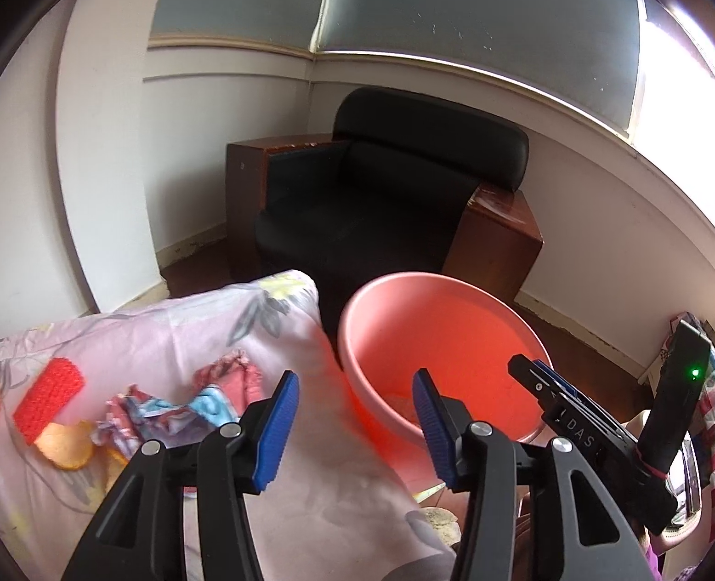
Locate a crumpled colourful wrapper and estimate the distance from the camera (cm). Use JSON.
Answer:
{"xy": [210, 407], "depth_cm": 14.9}

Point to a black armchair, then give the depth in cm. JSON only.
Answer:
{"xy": [397, 196], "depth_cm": 101.9}

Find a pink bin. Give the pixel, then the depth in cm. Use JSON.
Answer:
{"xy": [456, 343], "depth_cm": 34.3}

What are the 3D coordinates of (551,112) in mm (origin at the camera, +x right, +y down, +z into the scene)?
(770, -728, 765)

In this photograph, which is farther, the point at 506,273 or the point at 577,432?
the point at 506,273

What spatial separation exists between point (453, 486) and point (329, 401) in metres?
0.158

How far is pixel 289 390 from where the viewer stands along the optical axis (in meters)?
0.101

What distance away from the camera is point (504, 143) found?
84.7cm

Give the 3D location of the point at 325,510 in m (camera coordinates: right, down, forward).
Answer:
(-0.022, 0.146, 0.146)

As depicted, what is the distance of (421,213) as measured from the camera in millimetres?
1002

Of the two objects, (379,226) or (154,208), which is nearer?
(379,226)

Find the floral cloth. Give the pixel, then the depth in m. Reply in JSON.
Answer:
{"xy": [176, 324], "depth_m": 0.237}

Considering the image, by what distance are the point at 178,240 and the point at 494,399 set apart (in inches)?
51.79

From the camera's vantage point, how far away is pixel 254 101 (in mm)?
1053

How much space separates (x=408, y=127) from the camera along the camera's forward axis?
98.1 centimetres

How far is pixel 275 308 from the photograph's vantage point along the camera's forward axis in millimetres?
273

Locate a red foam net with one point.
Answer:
(48, 400)

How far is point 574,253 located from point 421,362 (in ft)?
3.770

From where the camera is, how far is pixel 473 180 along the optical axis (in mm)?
918

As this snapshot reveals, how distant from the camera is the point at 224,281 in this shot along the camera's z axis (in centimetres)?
103.9

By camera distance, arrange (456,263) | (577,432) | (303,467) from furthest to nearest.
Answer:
(456,263)
(303,467)
(577,432)

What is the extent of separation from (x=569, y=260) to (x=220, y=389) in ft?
4.609
